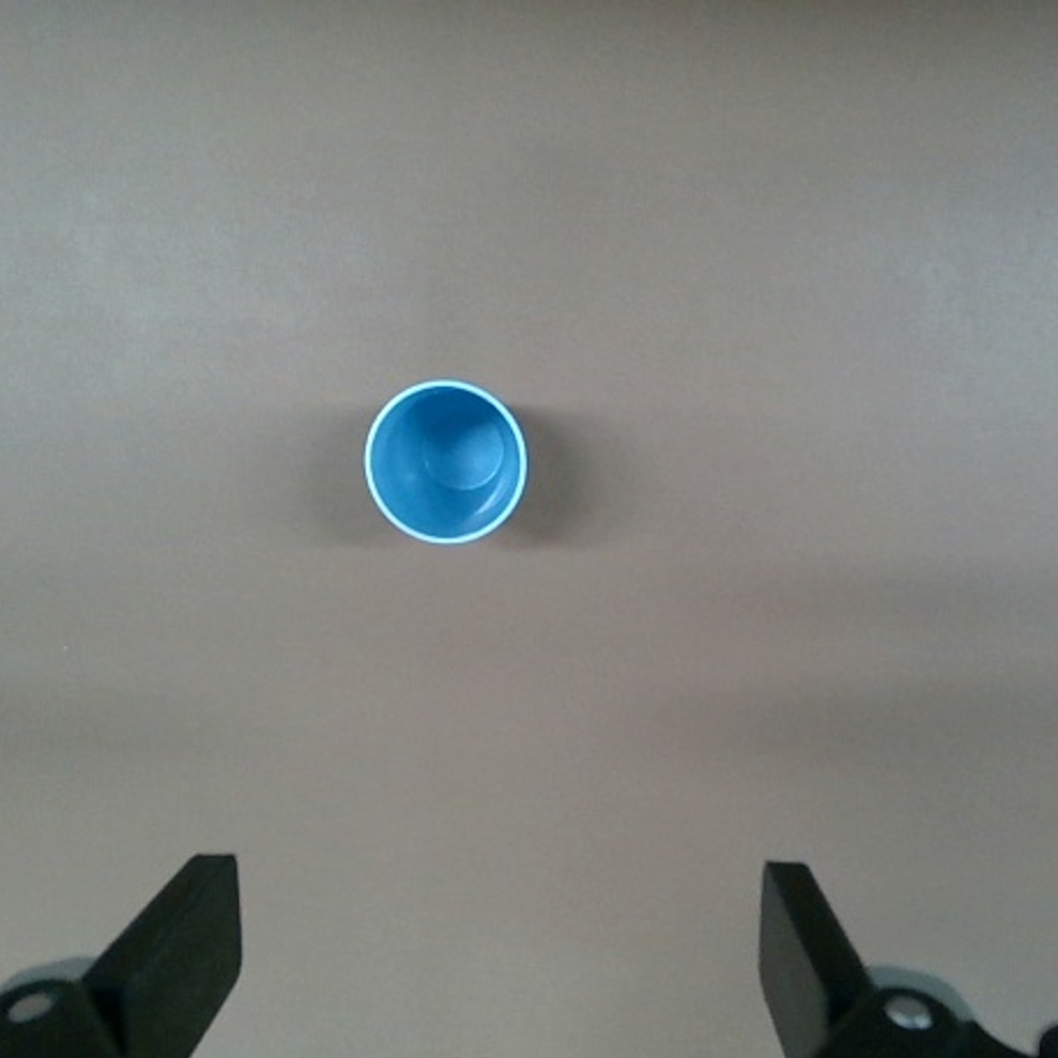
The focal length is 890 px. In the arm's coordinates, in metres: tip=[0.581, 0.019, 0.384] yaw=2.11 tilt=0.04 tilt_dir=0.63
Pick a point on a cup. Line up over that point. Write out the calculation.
Cup: pixel (447, 447)
Spot straight below the gripper: (541, 558)
Gap right in the picture ≈ -0.055 m
Gap up in the picture ≈ 0.068 m
Picture right, in the arm's axes = (cos(yaw), sin(yaw)) = (cos(2.11), sin(2.11)) = (-0.513, 0.858)
Picture up, in the arm's axes = (-sin(yaw), cos(yaw)) = (-0.858, -0.513)
Move = gap right × picture right + gap up × picture up = -0.055 × (-0.513, 0.858) + 0.068 × (-0.858, -0.513) = (-0.030, -0.082) m
New position = tip + move = (0.581, 0.019) + (-0.030, -0.082) = (0.551, -0.063) m
Length of the move = √((-0.030)² + (-0.082)²) = 0.087 m
Already lined up (within 0.02 m)? 0.087 ≥ 0.02, so no
